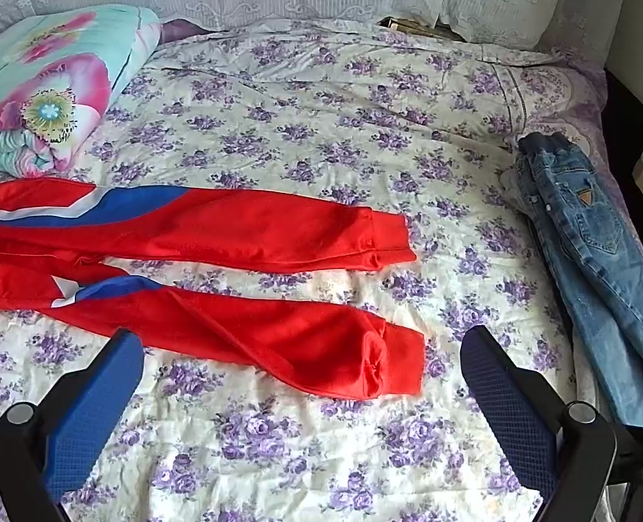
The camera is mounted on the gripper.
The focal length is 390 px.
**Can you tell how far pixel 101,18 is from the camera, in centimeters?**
Estimated at 57.5cm.

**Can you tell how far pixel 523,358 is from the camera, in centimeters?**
Estimated at 42.3cm.

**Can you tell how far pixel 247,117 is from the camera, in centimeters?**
Estimated at 64.2cm.

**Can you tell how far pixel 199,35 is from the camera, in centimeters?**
Estimated at 71.7cm.

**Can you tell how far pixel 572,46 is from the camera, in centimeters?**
Estimated at 66.8cm.

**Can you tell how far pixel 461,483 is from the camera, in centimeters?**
Estimated at 33.2cm.

